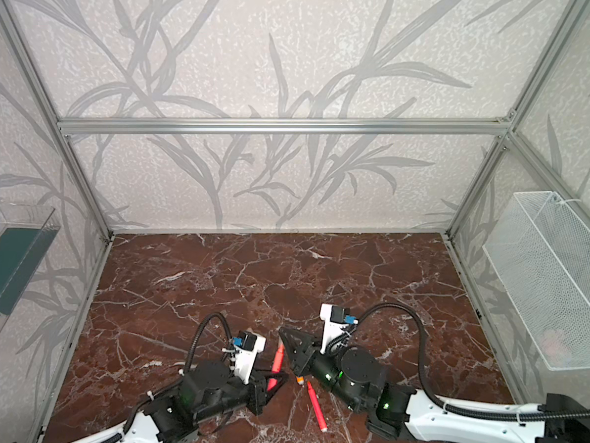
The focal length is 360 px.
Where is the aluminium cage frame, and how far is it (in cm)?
(103, 225), 122.6 cm
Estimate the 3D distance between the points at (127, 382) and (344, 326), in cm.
57.0
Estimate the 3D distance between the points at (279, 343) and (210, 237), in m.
0.593
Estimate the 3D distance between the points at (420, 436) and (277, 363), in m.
0.284
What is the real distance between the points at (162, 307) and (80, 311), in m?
0.263
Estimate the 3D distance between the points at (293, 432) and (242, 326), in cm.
30.4
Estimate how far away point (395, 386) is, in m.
0.624
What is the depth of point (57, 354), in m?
0.998
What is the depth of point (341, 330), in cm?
67.1
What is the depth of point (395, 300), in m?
1.069
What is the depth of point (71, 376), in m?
0.918
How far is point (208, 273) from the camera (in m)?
1.129
